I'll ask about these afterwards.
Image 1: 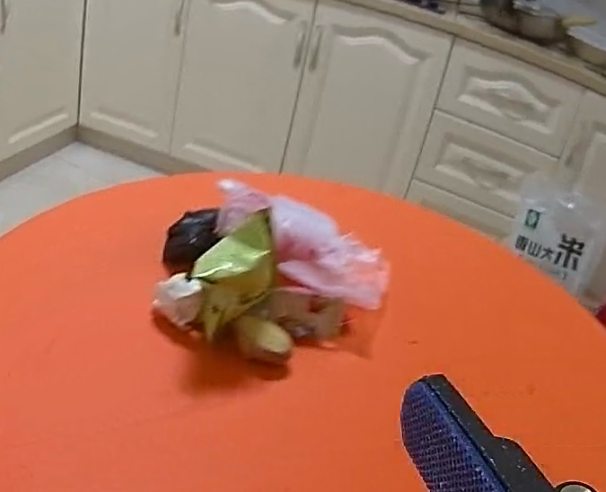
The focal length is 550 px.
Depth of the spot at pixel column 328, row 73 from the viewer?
1.72 meters
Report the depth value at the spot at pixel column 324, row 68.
1.71 meters
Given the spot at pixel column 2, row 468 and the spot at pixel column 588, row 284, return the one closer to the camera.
The spot at pixel column 2, row 468
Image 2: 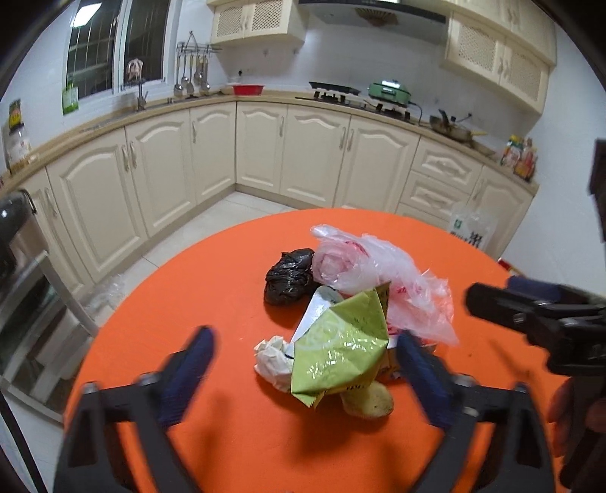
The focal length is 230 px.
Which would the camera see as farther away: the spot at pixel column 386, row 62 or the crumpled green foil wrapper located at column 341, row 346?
The spot at pixel column 386, row 62
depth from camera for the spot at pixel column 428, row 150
1.08 meters
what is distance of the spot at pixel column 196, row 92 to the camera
1.50 meters
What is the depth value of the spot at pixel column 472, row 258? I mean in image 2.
0.40 meters
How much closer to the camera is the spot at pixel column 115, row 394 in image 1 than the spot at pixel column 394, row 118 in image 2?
0.79 meters
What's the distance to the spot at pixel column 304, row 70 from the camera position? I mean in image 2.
1.46 meters
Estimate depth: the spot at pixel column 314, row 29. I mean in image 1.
1.67 meters
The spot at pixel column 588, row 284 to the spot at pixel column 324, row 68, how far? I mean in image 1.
1.07 meters
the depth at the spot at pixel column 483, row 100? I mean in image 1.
1.60 meters
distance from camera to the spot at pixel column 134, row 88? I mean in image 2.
1.02 meters
